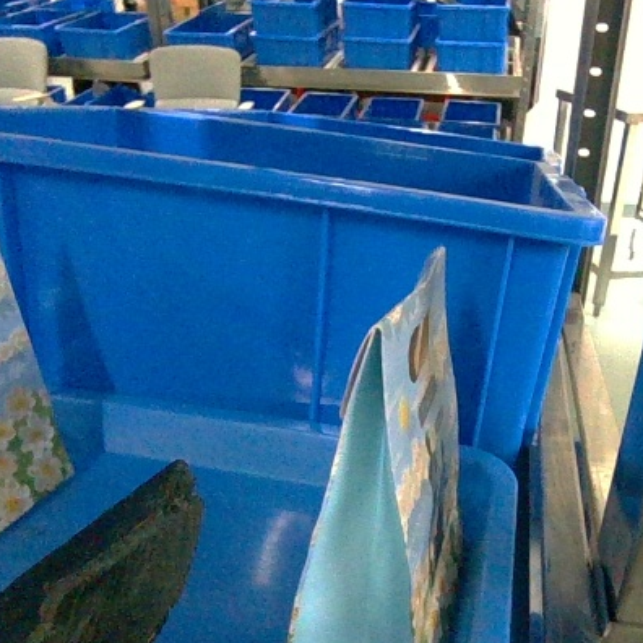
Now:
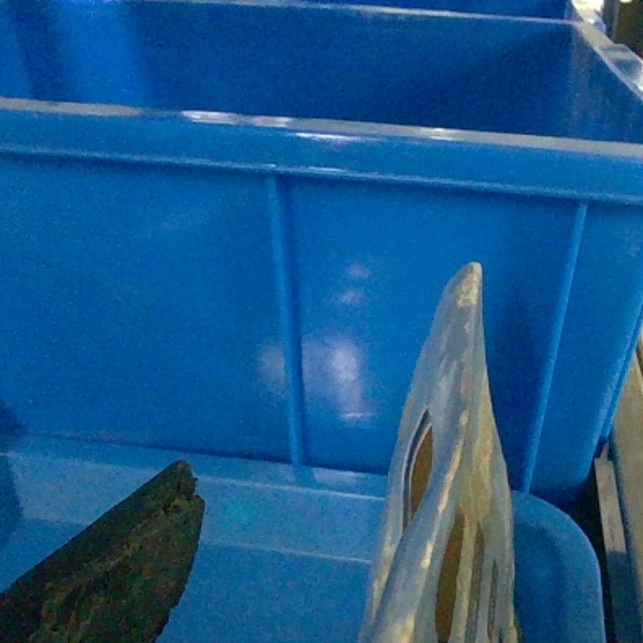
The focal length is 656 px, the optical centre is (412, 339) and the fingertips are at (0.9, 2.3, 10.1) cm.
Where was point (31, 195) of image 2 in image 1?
[151, 214]
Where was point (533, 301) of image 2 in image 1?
[482, 302]
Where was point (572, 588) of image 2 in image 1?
[496, 496]
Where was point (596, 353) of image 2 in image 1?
[524, 342]
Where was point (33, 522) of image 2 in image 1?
[110, 454]
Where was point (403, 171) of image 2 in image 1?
[405, 211]
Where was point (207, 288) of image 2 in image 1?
[269, 287]
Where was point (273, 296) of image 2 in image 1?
[314, 295]
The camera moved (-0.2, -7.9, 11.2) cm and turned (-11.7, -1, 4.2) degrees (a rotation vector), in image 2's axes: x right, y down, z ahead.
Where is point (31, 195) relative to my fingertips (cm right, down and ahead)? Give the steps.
In image 1: (151, 214)
Lens distortion: small
Corrected for the turn = (151, 214) rotated by (11.7, 1, -4.2) degrees = (135, 90)
Shift in y = 90 - 195 = -105 px
Pixels from centre = 90 - 339 = -249 px
Depth = (focal length * move down - pixels from centre * move ahead) / shift = (656 * (-7.9) - (-249) * 11.2) / (-105) = (-5182.4 - (-2788.8)) / (-105) = -2393.6 / (-105) = 22.8 cm
Right of the camera ~ -13.4 cm
Down from the camera ~ -5.1 cm
Offset = (right, down, depth) - fingertips = (-13.4, -5.1, 22.8) - (0.9, 2.3, 10.1) = (-14.3, -7.4, 12.7) cm
Between the fingers? no
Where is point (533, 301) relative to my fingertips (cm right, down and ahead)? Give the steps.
In image 1: (482, 302)
Lens distortion: small
Corrected for the turn = (482, 302) rotated by (11.7, 1, -4.2) degrees = (488, 158)
Shift in y = 158 - 301 = -143 px
Pixels from centre = 158 - 339 = -181 px
Depth = (focal length * move down - pixels from centre * move ahead) / shift = (656 * (-7.9) - (-181) * 11.2) / (-143) = (-5182.4 - (-2027.2)) / (-143) = -3155.2 / (-143) = 22.1 cm
Right of the camera = (x - centre x) * depth / focal length = (533 - 412) * 22.1 / 656 = 4.1 cm
Down from the camera = (y - centre y) * depth / focal length = (301 - 339) * 22.1 / 656 = -1.3 cm
Offset = (right, down, depth) - fingertips = (4.1, -1.3, 22.1) - (0.9, 2.3, 10.1) = (3.2, -3.6, 12.0) cm
Between the fingers? no
